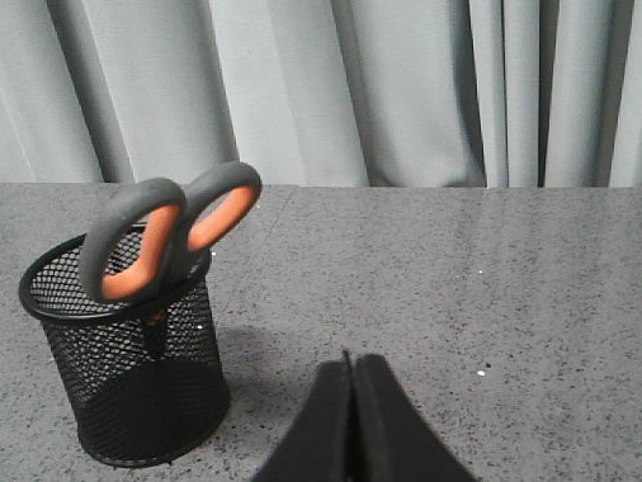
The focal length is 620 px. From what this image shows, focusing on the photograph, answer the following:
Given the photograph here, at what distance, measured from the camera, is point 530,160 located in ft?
1.868

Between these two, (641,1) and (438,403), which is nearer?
(438,403)

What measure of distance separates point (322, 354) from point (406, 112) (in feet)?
0.984

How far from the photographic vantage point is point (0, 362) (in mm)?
410

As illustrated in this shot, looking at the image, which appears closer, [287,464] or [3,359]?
[287,464]

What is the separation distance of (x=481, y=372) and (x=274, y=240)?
224mm

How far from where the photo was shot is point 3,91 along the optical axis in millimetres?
628

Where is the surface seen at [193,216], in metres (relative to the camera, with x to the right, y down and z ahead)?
(-0.051, -0.010, 0.250)

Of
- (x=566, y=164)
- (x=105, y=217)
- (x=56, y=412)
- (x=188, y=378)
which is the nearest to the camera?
(x=105, y=217)

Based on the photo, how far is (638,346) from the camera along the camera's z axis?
1.185ft

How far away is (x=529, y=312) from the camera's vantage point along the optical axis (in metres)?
0.400

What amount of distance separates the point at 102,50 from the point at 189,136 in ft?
0.360

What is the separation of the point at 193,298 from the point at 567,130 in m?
0.399

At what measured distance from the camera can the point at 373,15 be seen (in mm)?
563

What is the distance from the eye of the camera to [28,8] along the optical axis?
0.599 metres

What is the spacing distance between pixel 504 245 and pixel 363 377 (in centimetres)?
40.1

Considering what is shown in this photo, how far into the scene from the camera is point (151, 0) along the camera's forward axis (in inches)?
22.70

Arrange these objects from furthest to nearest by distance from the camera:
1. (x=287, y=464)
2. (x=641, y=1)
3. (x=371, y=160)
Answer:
1. (x=371, y=160)
2. (x=641, y=1)
3. (x=287, y=464)

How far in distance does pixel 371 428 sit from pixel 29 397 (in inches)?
13.66

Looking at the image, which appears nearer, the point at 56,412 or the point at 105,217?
the point at 105,217

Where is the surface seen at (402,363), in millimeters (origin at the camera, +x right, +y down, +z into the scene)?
(49, 73, 370)

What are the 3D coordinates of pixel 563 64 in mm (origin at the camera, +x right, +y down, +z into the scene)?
(210, -153, 528)

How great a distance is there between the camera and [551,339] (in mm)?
375
